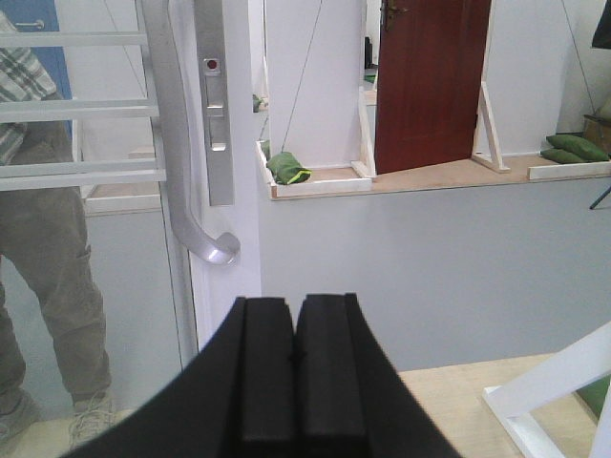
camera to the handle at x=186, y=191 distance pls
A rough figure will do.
roughly 45 centimeters

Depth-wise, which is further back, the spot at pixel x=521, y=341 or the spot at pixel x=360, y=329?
the spot at pixel x=521, y=341

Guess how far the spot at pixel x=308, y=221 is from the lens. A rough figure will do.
roughly 255 centimeters

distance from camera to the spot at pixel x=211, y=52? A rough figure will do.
roughly 45 centimeters

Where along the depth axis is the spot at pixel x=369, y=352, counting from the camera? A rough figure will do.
roughly 9 centimeters

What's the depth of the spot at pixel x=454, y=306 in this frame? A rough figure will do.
roughly 178 centimeters

